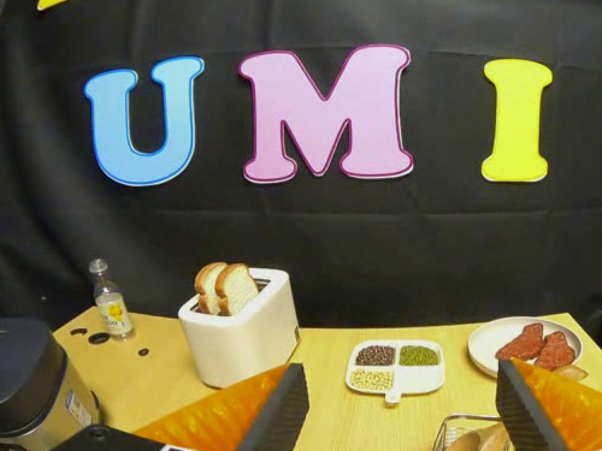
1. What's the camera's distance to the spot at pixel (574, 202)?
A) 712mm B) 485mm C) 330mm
A) 712mm
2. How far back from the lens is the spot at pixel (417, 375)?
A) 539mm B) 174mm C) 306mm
A) 539mm
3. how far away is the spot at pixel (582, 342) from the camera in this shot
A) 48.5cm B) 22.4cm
A) 48.5cm
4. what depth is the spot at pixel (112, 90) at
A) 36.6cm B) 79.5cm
B) 79.5cm
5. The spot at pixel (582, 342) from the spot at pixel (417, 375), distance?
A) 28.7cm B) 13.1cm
A) 28.7cm
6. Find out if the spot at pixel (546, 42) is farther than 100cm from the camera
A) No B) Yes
A) No
